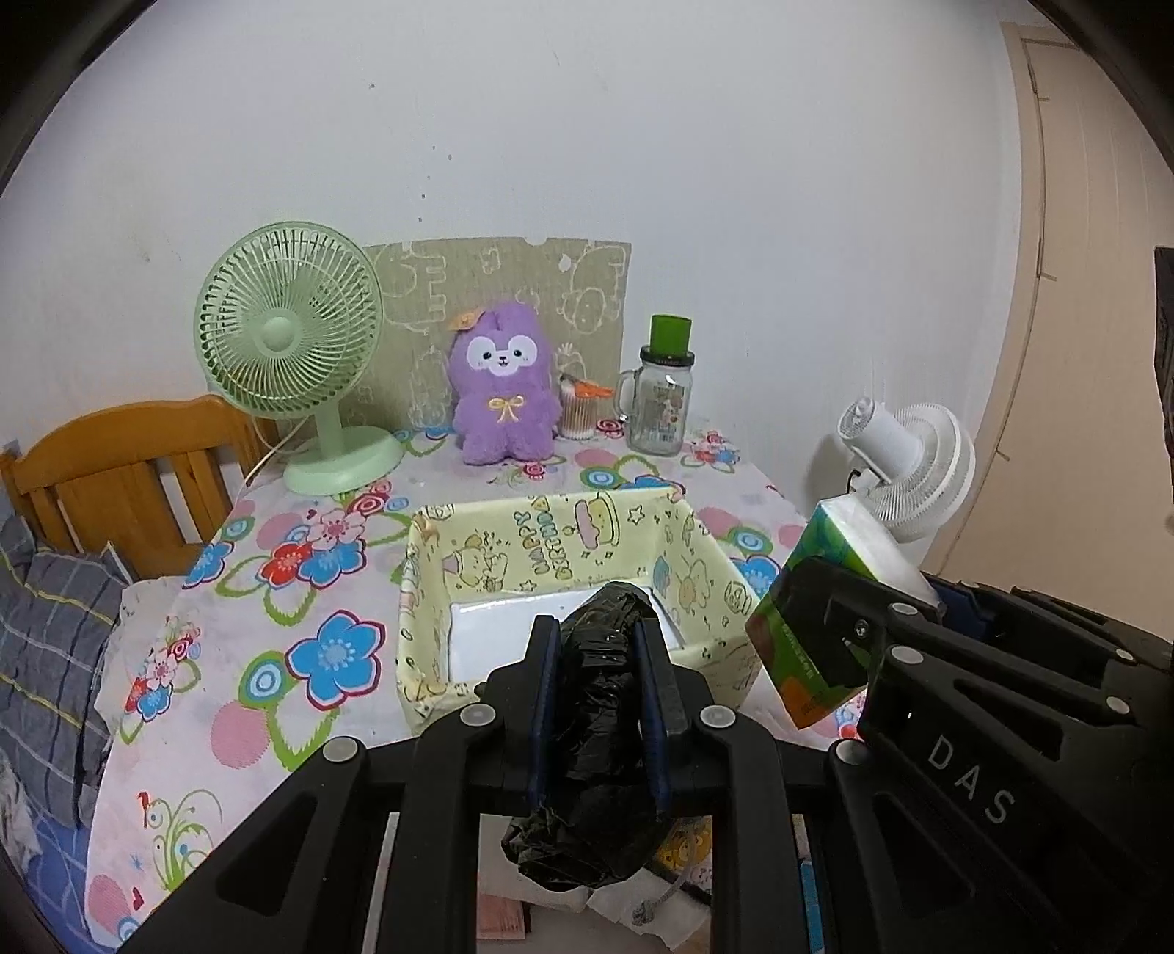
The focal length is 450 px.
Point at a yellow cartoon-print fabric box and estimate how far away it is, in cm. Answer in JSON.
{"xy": [483, 551], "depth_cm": 31.9}
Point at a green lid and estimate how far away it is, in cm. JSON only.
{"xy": [670, 329], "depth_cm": 53.0}
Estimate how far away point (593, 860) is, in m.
0.072
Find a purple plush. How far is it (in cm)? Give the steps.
Location: (499, 362)
Edges: (453, 388), (550, 378)
Size in pixels = √((550 − 453)² + (388 − 378)²) = 98 px
Real size ≈ 12.7 cm
Depth = focal length × real size / size in pixels = 450 × 12.7 / 98 = 58.3 cm
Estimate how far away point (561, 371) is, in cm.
66.4
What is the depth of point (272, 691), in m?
0.258
